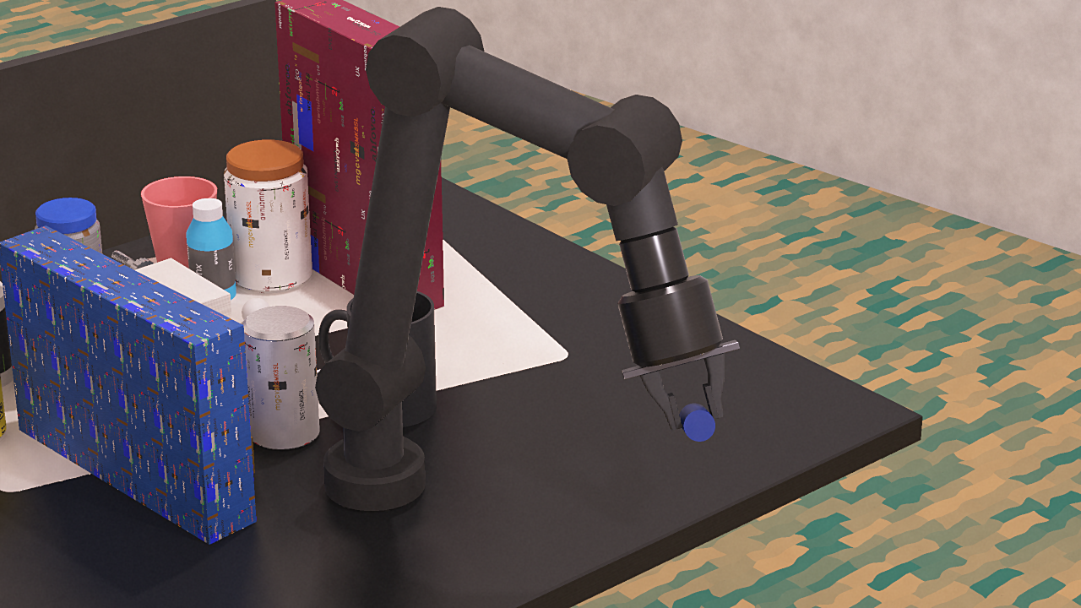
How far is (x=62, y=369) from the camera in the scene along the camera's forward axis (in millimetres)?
2169

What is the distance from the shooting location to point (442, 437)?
7.395ft

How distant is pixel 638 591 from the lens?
11.424ft

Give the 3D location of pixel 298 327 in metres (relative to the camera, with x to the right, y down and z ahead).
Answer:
(-0.220, 0.021, 2.188)

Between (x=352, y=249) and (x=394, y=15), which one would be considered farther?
(x=394, y=15)

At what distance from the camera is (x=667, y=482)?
2179 mm

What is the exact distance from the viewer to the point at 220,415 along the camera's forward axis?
204.5cm

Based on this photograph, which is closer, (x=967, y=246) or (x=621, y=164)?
(x=621, y=164)

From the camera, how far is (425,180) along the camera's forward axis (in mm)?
1992

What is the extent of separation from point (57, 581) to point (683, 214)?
2.734 meters

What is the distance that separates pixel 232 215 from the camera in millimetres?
2496

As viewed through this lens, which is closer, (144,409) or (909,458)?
(144,409)

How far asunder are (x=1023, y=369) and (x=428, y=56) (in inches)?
93.63

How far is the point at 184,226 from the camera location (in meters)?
2.523

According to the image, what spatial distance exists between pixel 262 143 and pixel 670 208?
2.279 ft

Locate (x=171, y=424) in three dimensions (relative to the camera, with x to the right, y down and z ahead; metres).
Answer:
(-0.316, 0.103, 2.065)

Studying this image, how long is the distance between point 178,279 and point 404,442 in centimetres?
39.4
